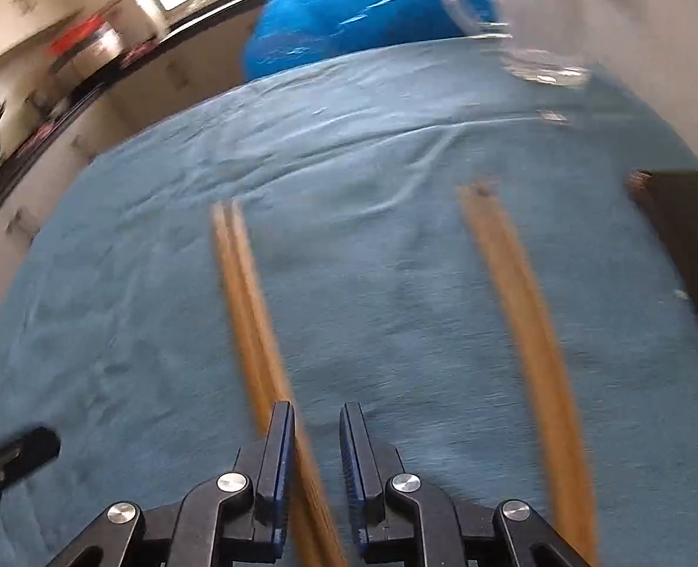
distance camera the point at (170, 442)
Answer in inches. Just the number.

5.3

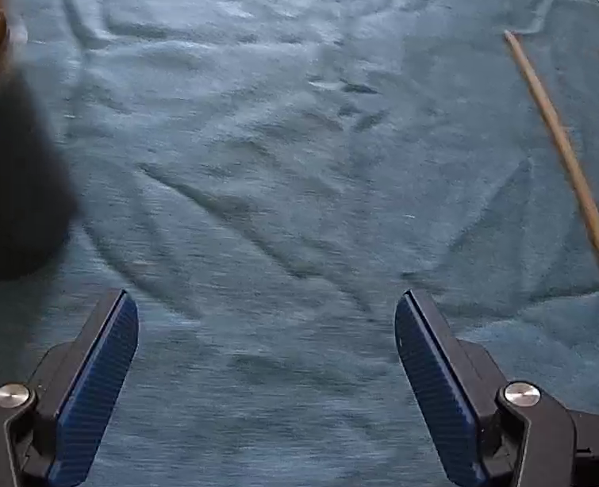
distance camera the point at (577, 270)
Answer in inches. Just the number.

8.8

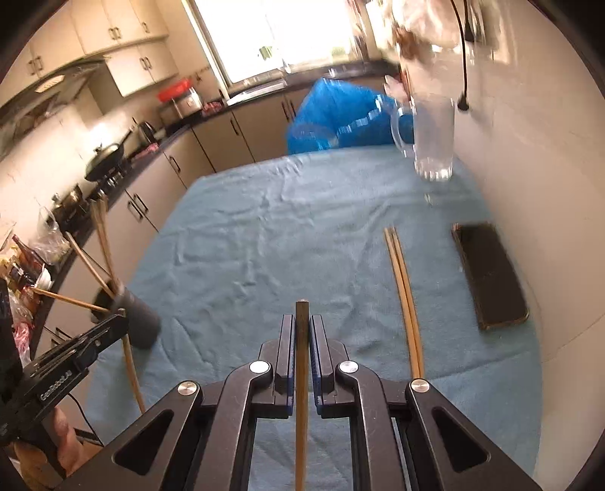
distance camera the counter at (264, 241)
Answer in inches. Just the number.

14.7

